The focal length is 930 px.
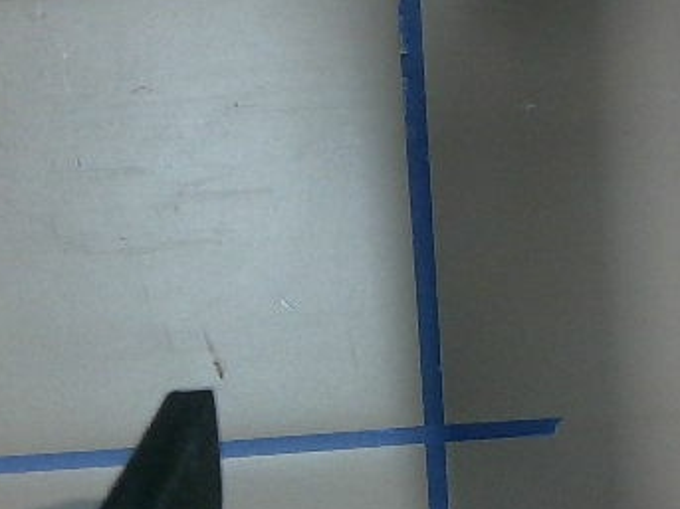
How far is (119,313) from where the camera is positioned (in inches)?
17.53

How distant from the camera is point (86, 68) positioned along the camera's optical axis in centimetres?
40.0

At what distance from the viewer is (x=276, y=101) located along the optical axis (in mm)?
401

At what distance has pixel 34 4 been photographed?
39.1 cm

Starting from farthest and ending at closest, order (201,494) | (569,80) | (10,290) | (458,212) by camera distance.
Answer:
(10,290) → (458,212) → (569,80) → (201,494)

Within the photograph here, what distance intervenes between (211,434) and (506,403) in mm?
327

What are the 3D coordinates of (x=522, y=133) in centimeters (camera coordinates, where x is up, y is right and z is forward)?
(5.3, 8.0, 40.0)

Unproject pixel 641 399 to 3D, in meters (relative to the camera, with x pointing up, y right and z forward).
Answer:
(-0.071, 0.147, 0.447)

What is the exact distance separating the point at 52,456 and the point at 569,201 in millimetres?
280

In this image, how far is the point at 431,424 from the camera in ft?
1.508

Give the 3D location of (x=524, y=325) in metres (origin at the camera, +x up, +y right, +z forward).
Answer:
(-0.034, 0.087, 0.436)

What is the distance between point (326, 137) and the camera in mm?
406

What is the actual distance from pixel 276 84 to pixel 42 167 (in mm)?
110

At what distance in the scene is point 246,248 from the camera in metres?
0.429

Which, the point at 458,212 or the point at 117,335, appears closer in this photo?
the point at 458,212

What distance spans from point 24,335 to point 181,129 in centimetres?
12.7

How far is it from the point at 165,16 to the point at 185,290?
0.412 feet

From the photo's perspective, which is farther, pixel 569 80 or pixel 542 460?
pixel 542 460

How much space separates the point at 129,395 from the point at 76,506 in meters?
0.067

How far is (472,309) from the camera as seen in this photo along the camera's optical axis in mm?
435

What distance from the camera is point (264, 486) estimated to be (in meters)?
0.478

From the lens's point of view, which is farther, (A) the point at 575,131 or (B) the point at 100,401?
(B) the point at 100,401

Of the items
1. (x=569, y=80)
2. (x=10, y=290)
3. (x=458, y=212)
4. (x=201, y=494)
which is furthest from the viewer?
(x=10, y=290)
